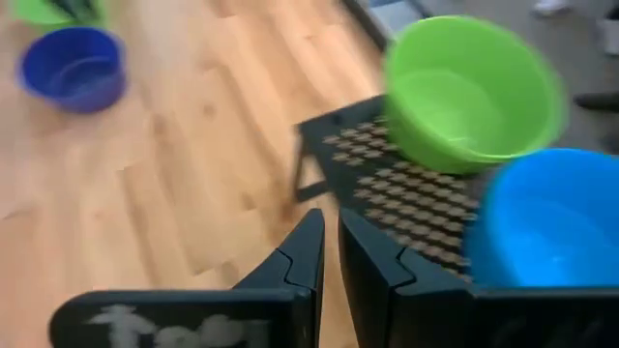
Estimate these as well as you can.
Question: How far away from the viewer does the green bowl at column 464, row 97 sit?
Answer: Somewhere near 0.259m.

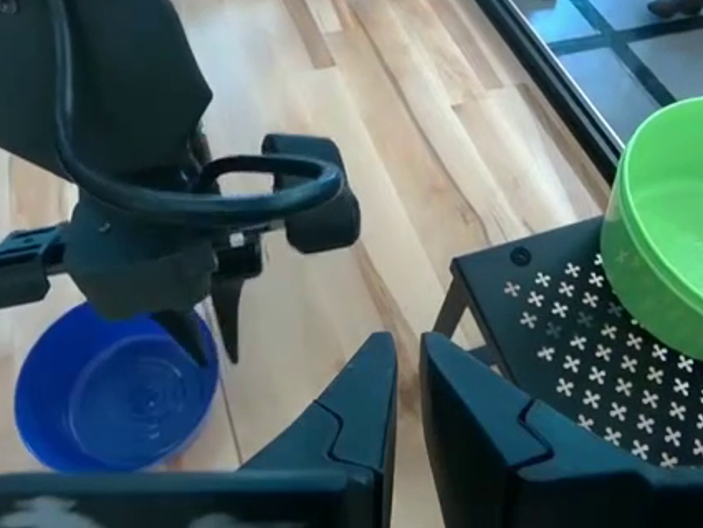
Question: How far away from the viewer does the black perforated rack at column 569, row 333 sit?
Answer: Somewhere near 0.229m.

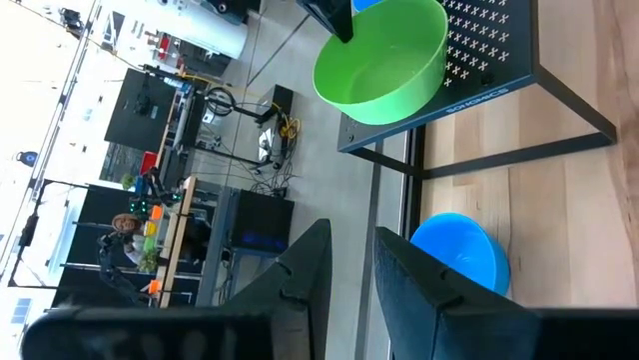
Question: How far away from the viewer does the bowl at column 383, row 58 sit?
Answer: Somewhere near 0.317m.

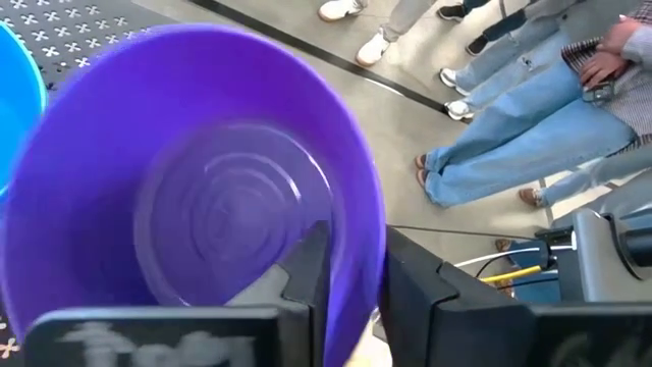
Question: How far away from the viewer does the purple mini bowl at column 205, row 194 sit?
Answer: Somewhere near 0.138m.

